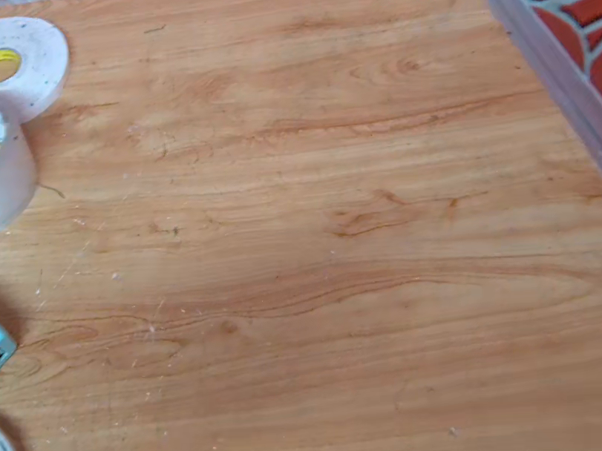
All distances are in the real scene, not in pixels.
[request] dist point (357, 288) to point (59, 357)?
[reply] 7.4 inches.
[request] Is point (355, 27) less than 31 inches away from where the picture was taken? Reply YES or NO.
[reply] YES.
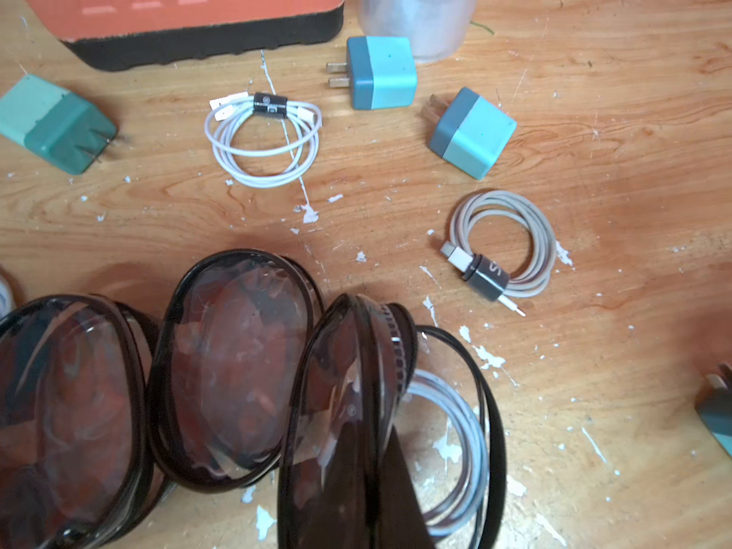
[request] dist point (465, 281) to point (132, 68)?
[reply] 10.8 inches.
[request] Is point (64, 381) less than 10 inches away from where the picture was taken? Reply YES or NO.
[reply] YES.
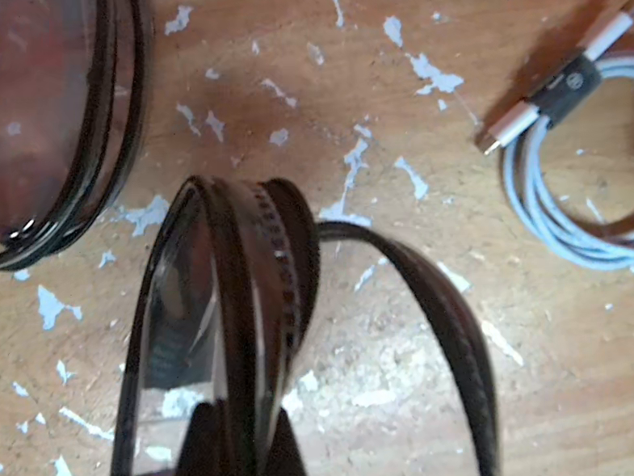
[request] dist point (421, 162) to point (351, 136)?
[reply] 1.0 inches.
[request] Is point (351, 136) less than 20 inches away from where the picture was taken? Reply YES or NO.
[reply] YES.
